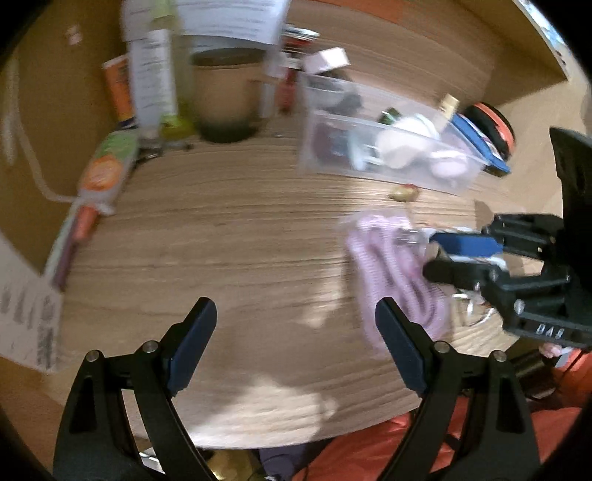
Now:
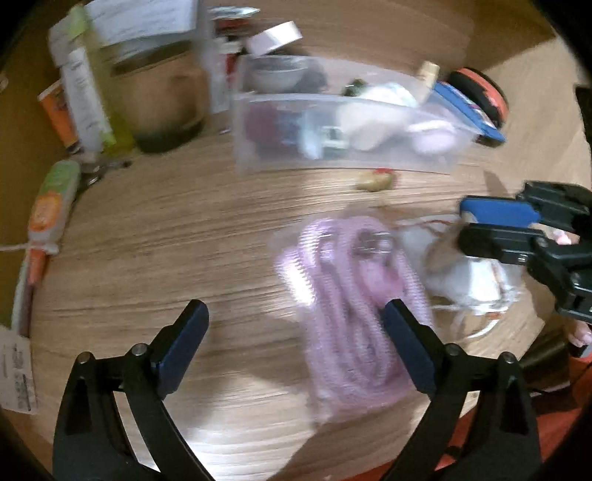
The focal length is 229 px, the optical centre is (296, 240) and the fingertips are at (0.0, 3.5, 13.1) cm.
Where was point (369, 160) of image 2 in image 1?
[397, 176]
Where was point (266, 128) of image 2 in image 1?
[324, 139]
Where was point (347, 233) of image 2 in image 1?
[389, 227]
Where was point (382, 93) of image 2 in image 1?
[411, 123]
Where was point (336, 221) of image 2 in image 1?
[381, 217]
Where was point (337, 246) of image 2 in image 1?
[383, 236]
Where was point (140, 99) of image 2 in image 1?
[217, 93]
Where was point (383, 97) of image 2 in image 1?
[412, 127]
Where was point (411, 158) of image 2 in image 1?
[429, 179]
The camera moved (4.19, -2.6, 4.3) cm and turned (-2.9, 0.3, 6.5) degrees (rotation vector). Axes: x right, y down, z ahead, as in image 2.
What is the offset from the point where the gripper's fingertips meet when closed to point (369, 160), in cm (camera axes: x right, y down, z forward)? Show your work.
Same point in image 1: (397, 176)
Lens distortion: too large to triangulate
Depth by eye ≈ 20.0 cm
Right of the camera ≈ 6.9 cm
Down from the camera ≈ -7.6 cm
Offset = (right, down, depth) − fingertips = (6.9, -7.6, 20.0) − (0.0, 3.5, 13.1) = (6.9, -11.1, 6.9) cm
Is that point where the fingertips would close? no
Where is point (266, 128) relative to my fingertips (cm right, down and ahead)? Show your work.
Same point in image 1: (324, 139)
Lens distortion: too large to triangulate
Depth by eye ≈ 15.3 cm
Right of the camera ≈ -2.2 cm
Down from the camera ≈ -8.3 cm
Offset = (right, down, depth) − fingertips = (-2.2, -8.3, 15.3) − (0.0, 3.5, 13.1) = (-2.2, -11.8, 2.2) cm
Is that point where the fingertips would close? no
